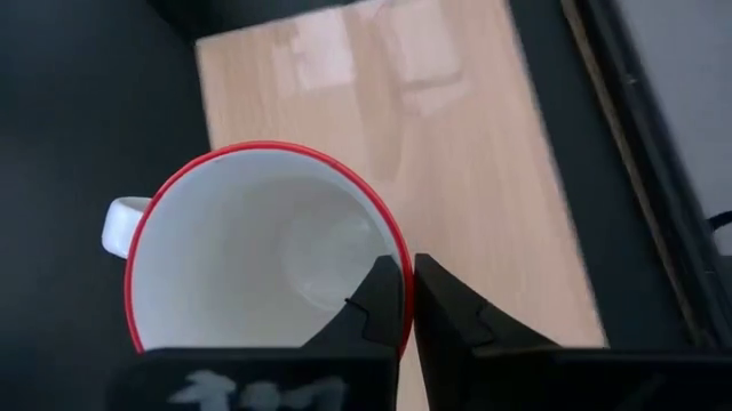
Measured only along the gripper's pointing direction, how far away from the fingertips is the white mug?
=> 2.8 cm.
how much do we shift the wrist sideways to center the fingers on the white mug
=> Left: 5.2 cm.
